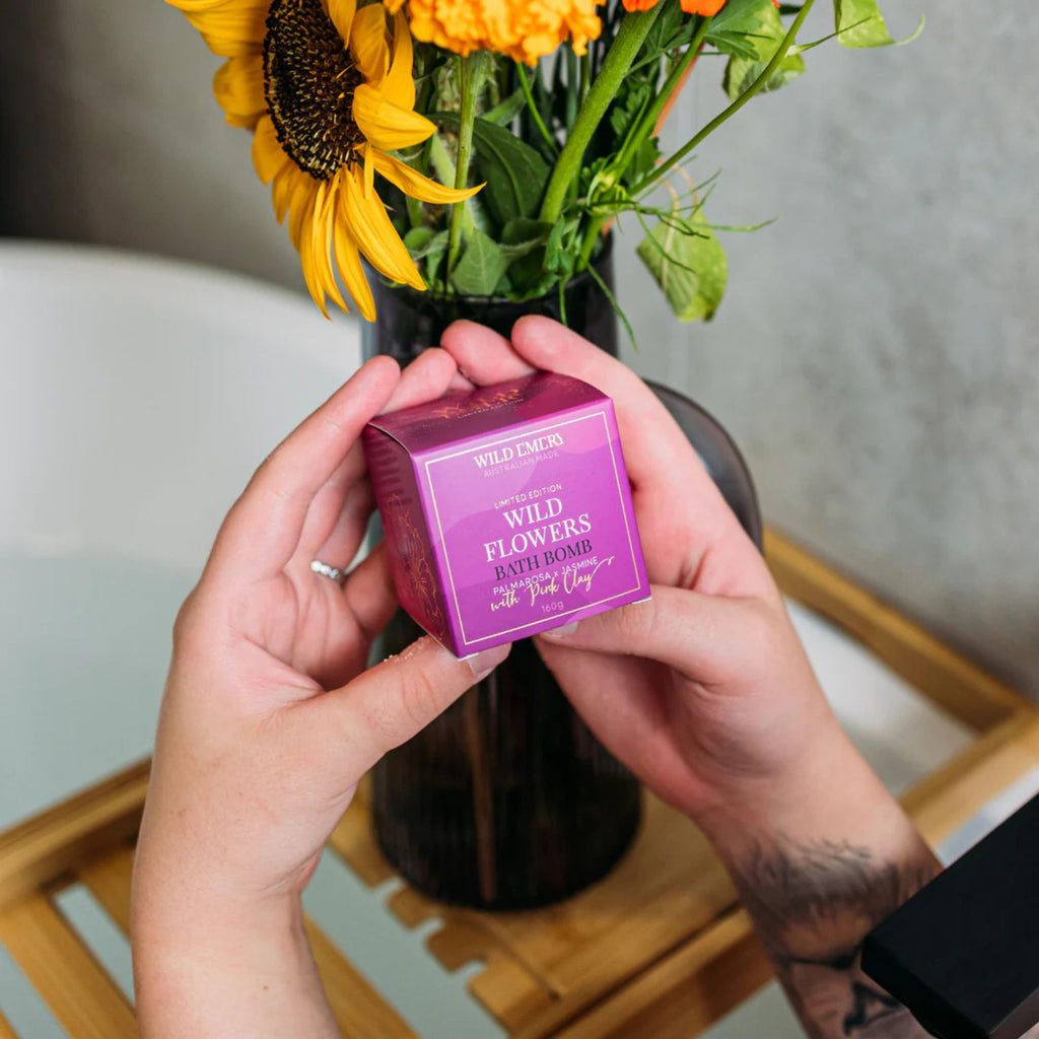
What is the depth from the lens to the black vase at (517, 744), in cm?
65.4
